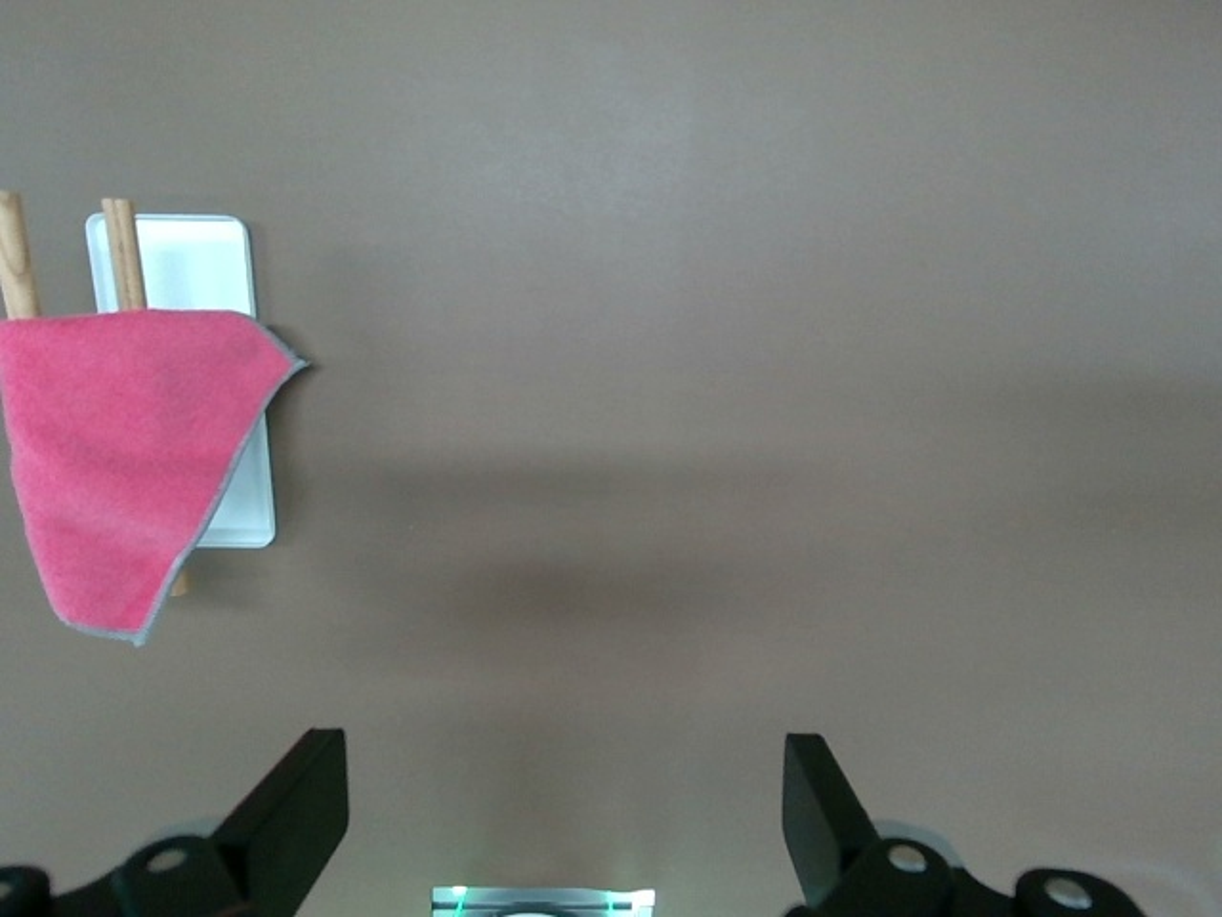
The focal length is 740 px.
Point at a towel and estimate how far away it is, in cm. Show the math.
Pixel: (134, 409)
Opposite edges: (151, 310), (151, 623)
Span in pixels = 623 − 310 = 313 px
True span ≈ 19.2 cm
Depth = focal length × true span / span in pixels = 740 × 19.2 / 313 = 45.4 cm
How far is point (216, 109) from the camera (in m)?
0.497
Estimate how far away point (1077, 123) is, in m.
0.517
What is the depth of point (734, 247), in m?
0.529
